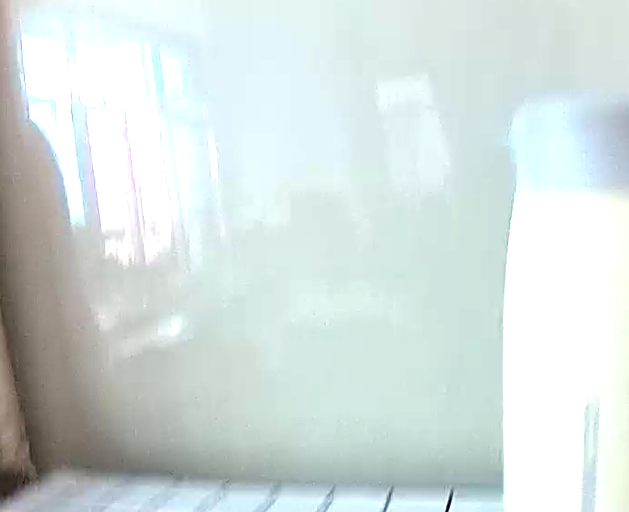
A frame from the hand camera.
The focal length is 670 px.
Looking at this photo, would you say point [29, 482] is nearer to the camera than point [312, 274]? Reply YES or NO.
NO
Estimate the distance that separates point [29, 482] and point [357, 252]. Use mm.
423 millimetres
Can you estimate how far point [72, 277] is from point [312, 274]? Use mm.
247 millimetres
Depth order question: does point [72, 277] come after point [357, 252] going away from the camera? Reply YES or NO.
YES
